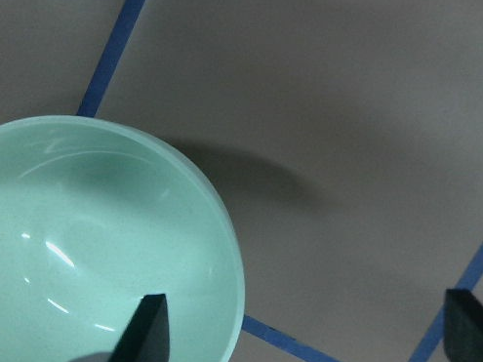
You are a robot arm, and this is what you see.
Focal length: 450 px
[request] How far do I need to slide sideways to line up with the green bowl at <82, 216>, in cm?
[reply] 11.6 to the left
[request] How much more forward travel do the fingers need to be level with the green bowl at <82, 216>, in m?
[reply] 0.090
